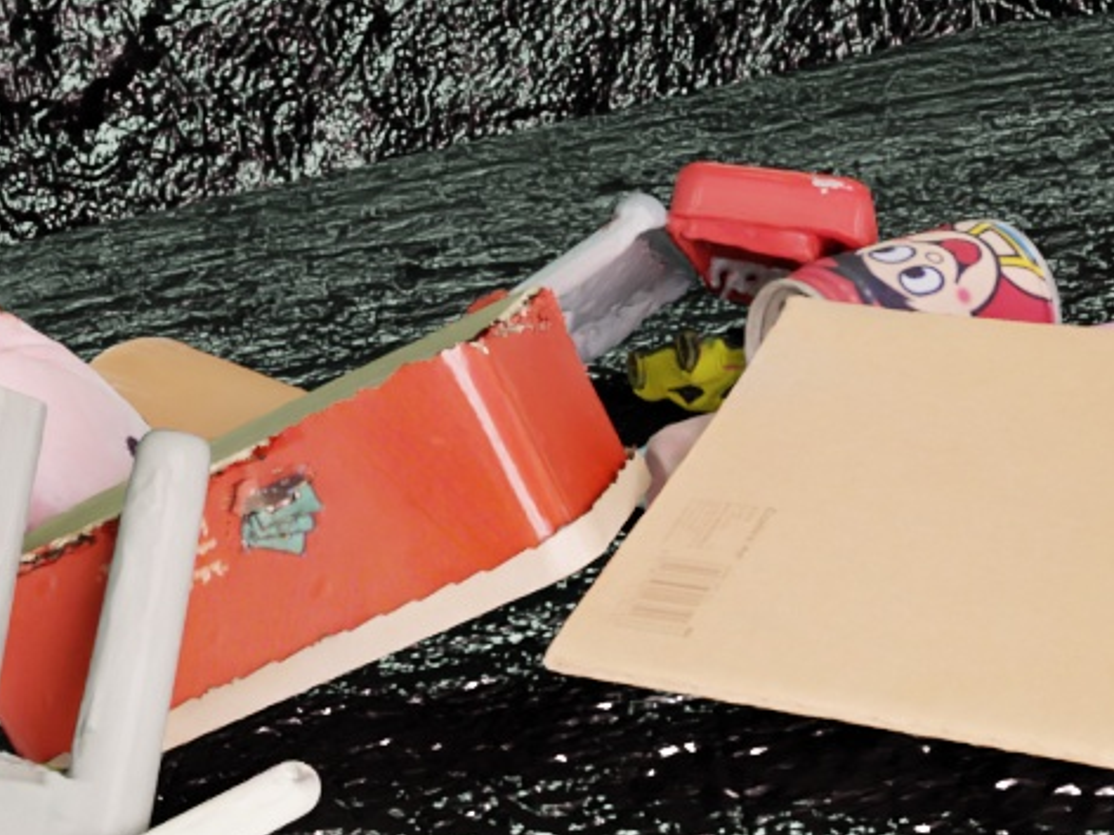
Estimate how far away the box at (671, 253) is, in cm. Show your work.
Edge pixels: (564, 324), (865, 185)
Real span ≈ 13.6 cm
Span in the image = sqrt((865 - 564)^2 + (324 - 185)^2) = 332 px
Focal length ≈ 2170 px
Distance from the camera = focal length * real span / span in the image = 2170 * 13.6 / 332 = 88.9 cm
